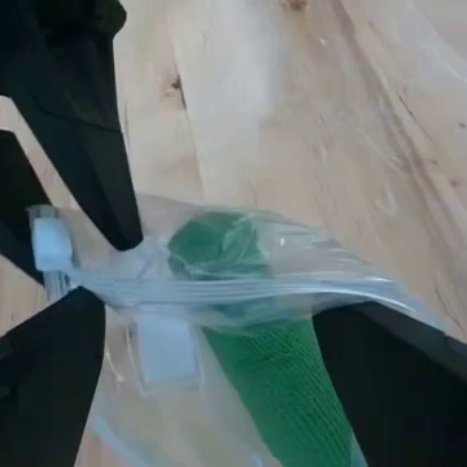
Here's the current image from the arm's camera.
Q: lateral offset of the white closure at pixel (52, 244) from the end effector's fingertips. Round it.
Left 4cm.
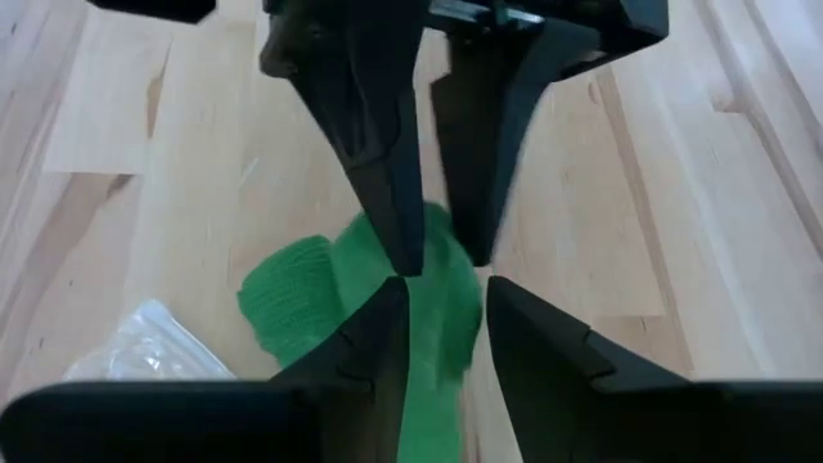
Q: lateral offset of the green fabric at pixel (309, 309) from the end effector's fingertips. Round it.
Left 5cm.
